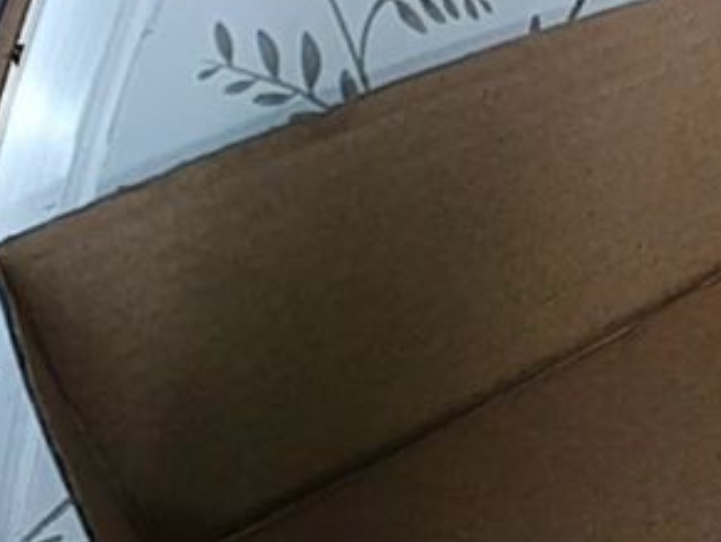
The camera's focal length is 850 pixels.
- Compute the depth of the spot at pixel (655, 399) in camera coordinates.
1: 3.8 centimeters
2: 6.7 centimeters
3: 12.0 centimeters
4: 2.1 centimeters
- 3
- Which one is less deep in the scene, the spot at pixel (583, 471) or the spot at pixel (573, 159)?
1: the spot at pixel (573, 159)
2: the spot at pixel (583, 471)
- 2
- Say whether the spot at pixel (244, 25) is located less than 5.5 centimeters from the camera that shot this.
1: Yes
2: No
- 2
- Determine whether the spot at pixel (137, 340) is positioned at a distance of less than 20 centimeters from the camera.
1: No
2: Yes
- 2
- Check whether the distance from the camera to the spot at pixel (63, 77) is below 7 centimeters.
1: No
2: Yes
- 1
